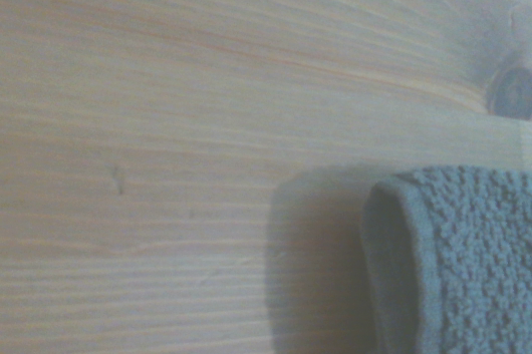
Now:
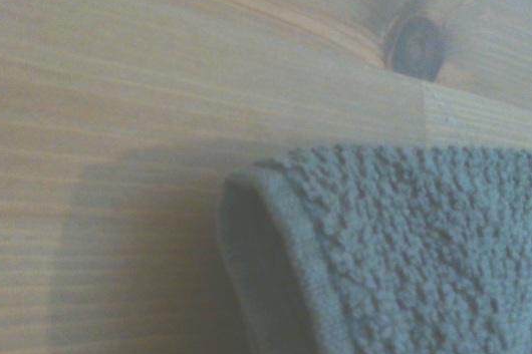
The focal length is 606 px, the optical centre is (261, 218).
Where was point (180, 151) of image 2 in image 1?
[336, 196]
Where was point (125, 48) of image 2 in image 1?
[300, 126]
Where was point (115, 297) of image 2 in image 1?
[298, 302]
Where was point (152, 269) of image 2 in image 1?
[320, 282]
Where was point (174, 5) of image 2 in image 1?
[330, 89]
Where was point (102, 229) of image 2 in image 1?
[289, 254]
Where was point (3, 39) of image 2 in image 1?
[228, 130]
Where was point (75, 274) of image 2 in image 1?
[274, 286]
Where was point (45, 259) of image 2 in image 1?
[256, 276]
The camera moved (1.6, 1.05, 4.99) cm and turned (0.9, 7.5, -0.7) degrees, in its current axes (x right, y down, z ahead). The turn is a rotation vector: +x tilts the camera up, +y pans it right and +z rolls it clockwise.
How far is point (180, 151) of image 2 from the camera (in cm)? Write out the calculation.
In image 1: (336, 196)
Lens distortion: small
With the camera's turn undone = (336, 196) rotated by (-0.9, -7.5, 0.7) degrees = (256, 206)
Parallax in x = 256 - 180 = 76 px
Pixels from centre = 256 - 261 = -5 px
Depth = (focal length * move right - pixels from centre * move ahead) / parallax = (606 * 1.6 - (-5) * 4.99) / 76 = (969.6 - (-24.95)) / 76 = 994.55 / 76 = 13.1 cm
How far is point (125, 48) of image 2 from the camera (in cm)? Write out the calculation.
In image 1: (300, 126)
Lens distortion: small
With the camera's turn undone = (300, 126) rotated by (-0.9, -7.5, 0.7) degrees = (222, 136)
Parallax in x = 222 - 125 = 97 px
Pixels from centre = 222 - 261 = -39 px
Depth = (focal length * move right - pixels from centre * move ahead) / parallax = (606 * 1.6 - (-39) * 4.99) / 97 = (969.6 - (-194.61)) / 97 = 1164.21 / 97 = 12.0 cm
